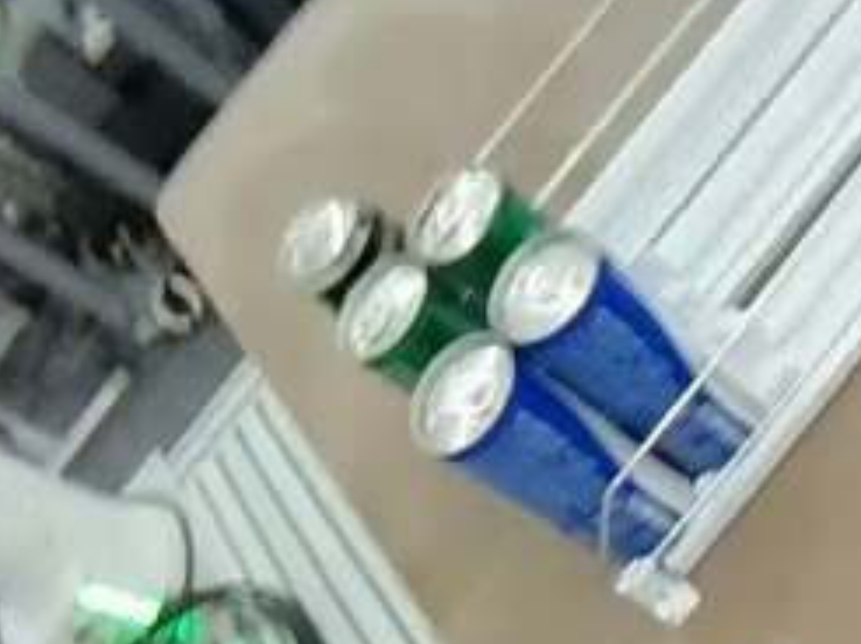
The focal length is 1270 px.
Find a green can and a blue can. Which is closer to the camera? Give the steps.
Green can: pixel (400, 316), depth ≈ 54.8 cm
Blue can: pixel (484, 411), depth ≈ 48.6 cm
Depths: 48.6 < 54.8
Answer: blue can
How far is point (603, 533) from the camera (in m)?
0.52
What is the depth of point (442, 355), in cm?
51.5
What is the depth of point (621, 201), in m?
0.69
